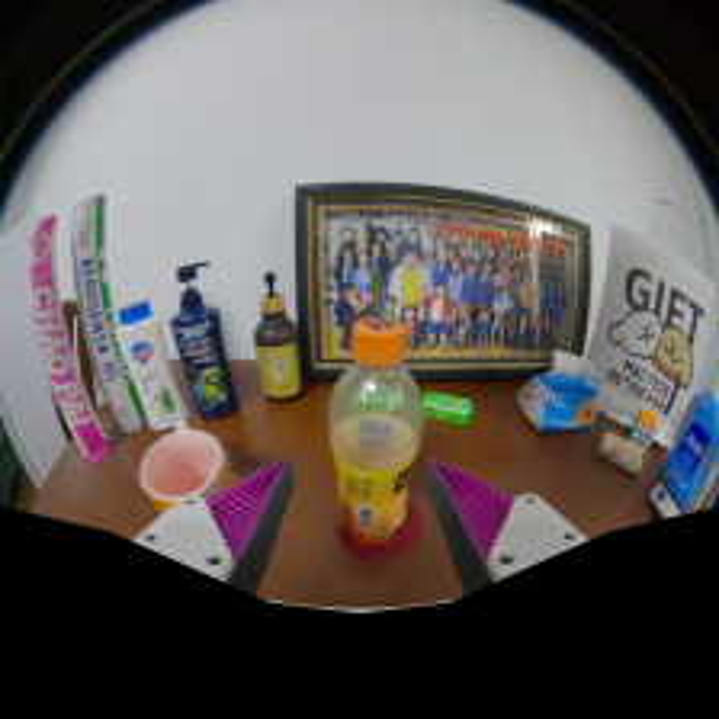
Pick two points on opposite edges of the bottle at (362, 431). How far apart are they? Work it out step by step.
Actual size ≈ 5.4 cm
Edge pixels: (332, 431), (418, 431)
Apparent size = 418 - 332 = 86 px
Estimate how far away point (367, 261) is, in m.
0.46
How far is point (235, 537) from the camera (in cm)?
7.4
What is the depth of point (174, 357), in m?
0.61
